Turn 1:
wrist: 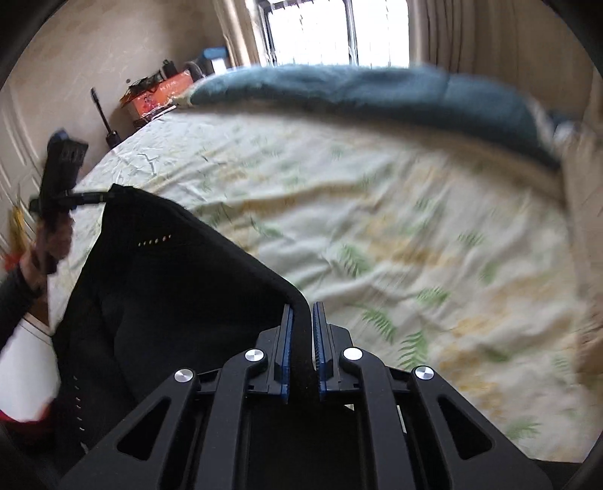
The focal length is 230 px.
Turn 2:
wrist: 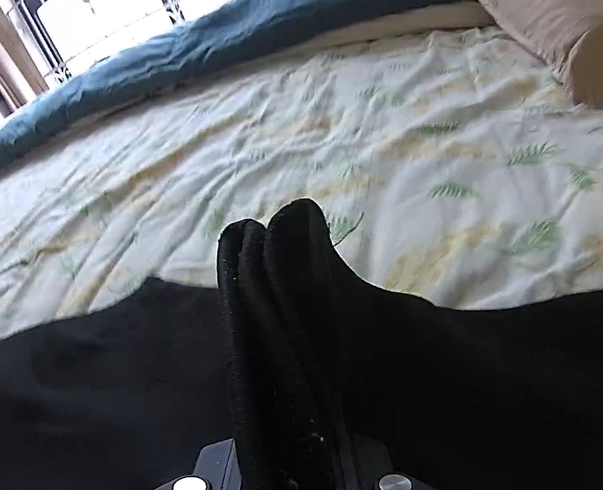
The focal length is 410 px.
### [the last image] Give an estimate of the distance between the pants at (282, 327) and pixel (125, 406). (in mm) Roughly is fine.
Pixel (125, 406) lies at a distance from the pants at (282, 327) of about 166 millimetres.

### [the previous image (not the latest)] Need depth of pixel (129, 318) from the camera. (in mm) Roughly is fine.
From the lens, pixel (129, 318) is about 203 millimetres away.

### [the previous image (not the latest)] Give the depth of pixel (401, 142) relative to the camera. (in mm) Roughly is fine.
Pixel (401, 142) is at a depth of 349 millimetres.

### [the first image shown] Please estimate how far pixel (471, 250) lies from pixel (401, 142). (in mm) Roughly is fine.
The Euclidean distance from pixel (471, 250) to pixel (401, 142) measures 232 millimetres.

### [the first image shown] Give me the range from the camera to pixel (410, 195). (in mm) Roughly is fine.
The camera depth at pixel (410, 195) is 275 millimetres.

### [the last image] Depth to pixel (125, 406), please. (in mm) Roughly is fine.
Pixel (125, 406) is at a depth of 213 millimetres.

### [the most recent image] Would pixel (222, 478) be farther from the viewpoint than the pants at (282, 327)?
no

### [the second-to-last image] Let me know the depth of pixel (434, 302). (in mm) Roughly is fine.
As far as I can tell, pixel (434, 302) is 191 millimetres from the camera.

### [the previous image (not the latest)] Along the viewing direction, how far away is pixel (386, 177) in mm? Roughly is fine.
The z-distance from the camera to pixel (386, 177) is 297 millimetres.

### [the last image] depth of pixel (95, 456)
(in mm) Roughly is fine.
The estimated depth of pixel (95, 456) from the camera is 192 millimetres.

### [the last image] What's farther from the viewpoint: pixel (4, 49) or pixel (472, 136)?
Given pixel (4, 49) and pixel (472, 136), the farther one from the lens is pixel (4, 49).

